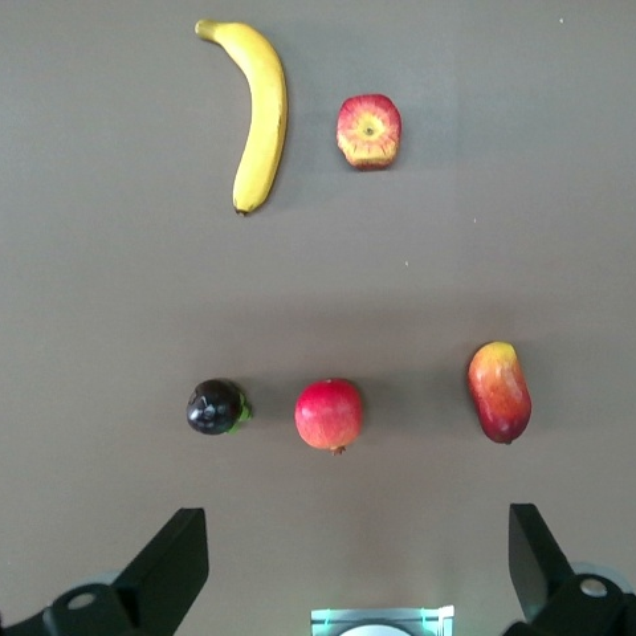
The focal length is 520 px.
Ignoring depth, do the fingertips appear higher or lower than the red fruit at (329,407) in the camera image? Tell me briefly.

The fingertips are lower in the camera image.

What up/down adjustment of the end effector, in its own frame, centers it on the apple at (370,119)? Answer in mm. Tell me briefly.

Move the gripper 228 millimetres up.

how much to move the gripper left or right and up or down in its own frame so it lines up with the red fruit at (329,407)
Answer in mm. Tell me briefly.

Shift 60 millimetres to the left and 62 millimetres down.

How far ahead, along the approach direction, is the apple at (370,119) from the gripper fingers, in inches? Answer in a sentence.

The fingertips would come level with the apple at (370,119) after a forward move of 13.7 inches.

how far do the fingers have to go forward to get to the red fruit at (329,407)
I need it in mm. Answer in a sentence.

Along the gripper's pointing direction, the red fruit at (329,407) lies ahead of the fingertips by 386 millimetres.

